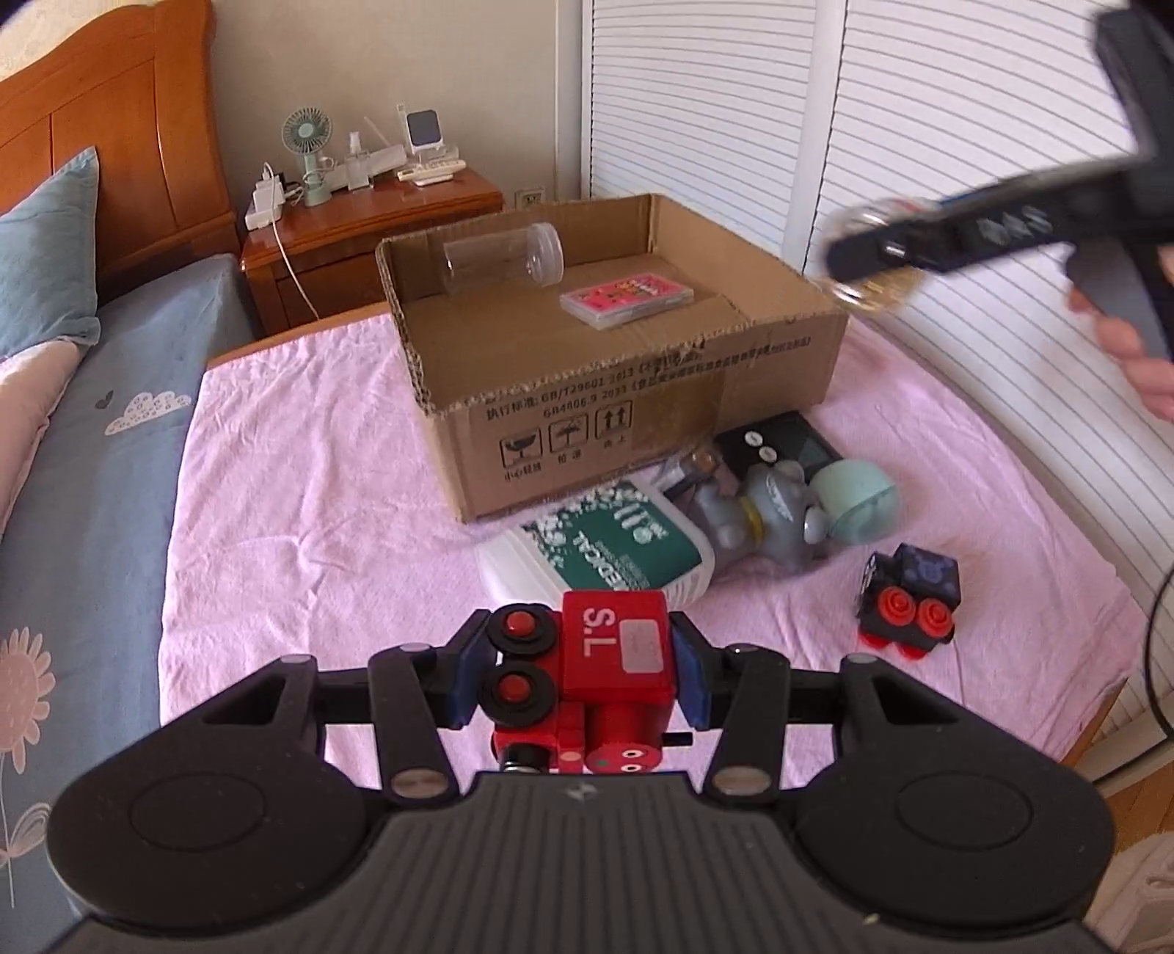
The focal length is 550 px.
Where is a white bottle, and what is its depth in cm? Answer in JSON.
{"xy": [621, 534], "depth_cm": 22.3}
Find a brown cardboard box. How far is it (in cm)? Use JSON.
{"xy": [536, 405], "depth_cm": 23.9}
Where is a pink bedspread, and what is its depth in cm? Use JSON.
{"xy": [315, 538], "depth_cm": 27.2}
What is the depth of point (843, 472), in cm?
27.8
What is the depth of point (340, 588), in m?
0.249
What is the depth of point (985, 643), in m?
0.221
